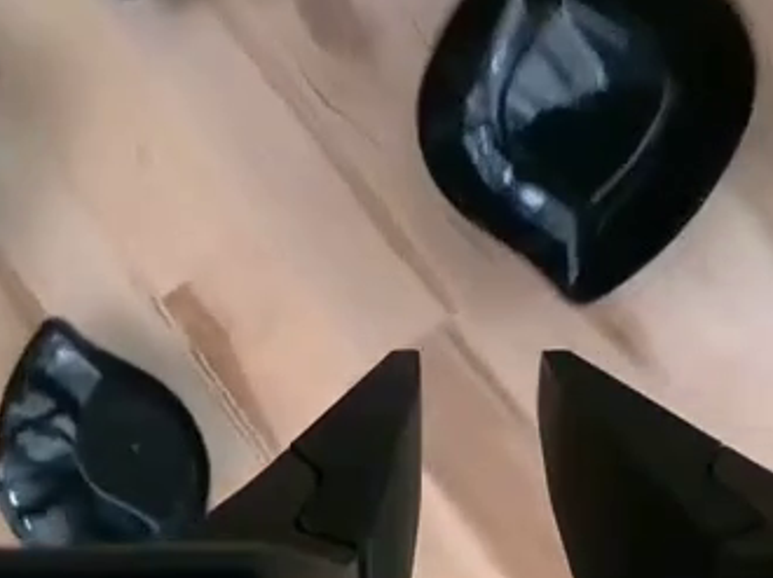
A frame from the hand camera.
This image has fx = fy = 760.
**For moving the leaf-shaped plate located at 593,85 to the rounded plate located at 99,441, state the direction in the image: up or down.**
down

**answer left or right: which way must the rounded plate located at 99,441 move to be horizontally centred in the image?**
right

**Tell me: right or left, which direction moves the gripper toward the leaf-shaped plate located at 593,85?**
right

